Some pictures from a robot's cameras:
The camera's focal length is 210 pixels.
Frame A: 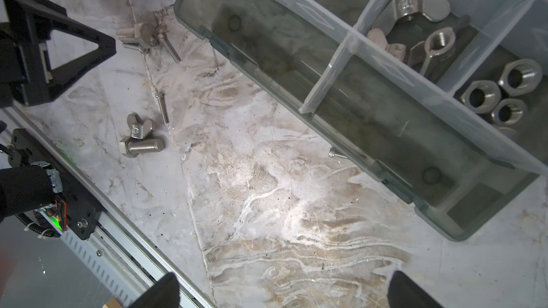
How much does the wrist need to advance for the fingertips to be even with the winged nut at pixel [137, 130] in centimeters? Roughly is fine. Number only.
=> 19
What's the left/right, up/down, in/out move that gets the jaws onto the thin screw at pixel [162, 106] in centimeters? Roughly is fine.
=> 15 to the left, 3 up and 21 forward
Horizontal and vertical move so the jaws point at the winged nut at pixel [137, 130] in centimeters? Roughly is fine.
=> 18 to the left and 0 up
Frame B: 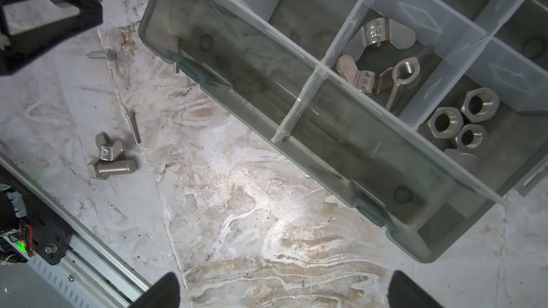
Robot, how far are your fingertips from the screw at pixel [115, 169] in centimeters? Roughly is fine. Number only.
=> 26
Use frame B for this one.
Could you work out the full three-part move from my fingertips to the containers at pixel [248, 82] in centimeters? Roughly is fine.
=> 3 to the left, 6 up and 17 forward
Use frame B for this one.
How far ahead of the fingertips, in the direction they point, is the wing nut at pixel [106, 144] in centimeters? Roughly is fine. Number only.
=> 18
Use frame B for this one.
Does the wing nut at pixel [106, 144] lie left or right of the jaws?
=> left
